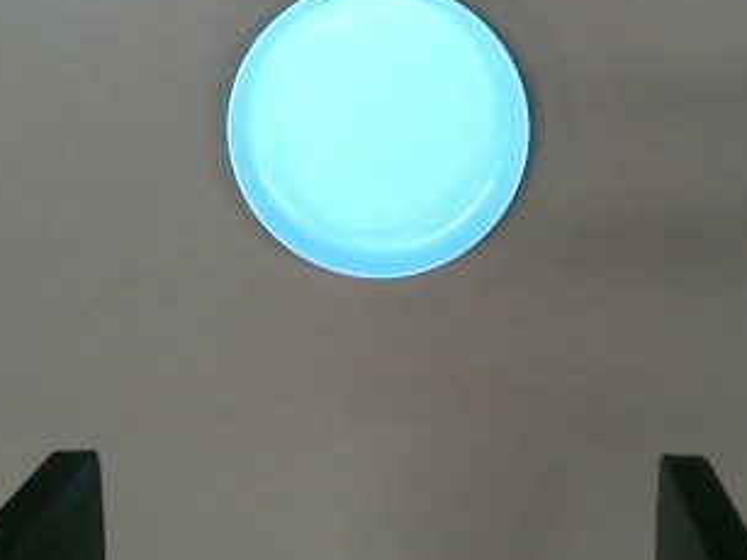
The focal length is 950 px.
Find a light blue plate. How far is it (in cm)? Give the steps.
Pixel: (378, 103)
Opposite edges: (227, 129), (529, 129)
Span in pixels = 529 - 227 = 302 px
Real span ~ 18.7 cm
Distance from the camera = focal length * real span / span in pixels = 950 * 18.7 / 302 = 58.8 cm
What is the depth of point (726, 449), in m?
0.638
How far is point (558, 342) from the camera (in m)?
0.625
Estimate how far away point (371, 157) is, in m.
0.599
